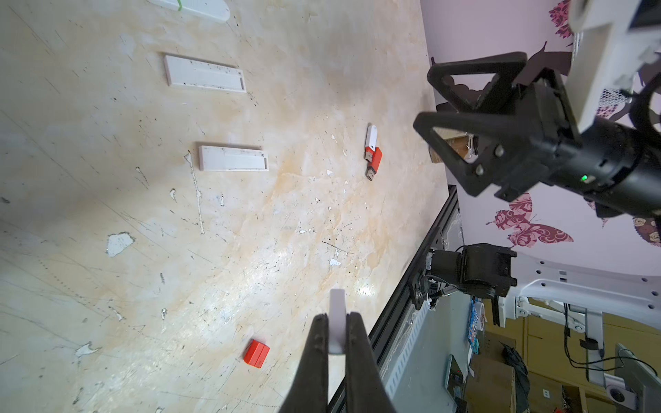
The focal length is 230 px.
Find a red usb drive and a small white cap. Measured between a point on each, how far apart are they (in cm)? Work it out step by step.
Red usb drive: pixel (376, 160), depth: about 35.9 cm
Small white cap: pixel (337, 304), depth: about 9.8 cm
Gap in the image plane: about 11.7 cm
Depth gap = 35.9 - 9.8 = 26.1 cm
Total distance = sqrt(gap in the image plane^2 + depth gap^2) = sqrt(11.7^2 + 26.1^2) = 28.6 cm
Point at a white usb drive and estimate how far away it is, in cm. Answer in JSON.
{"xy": [372, 135], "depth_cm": 35.2}
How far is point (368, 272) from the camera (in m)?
0.346
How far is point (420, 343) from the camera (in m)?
0.470
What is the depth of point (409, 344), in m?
0.434
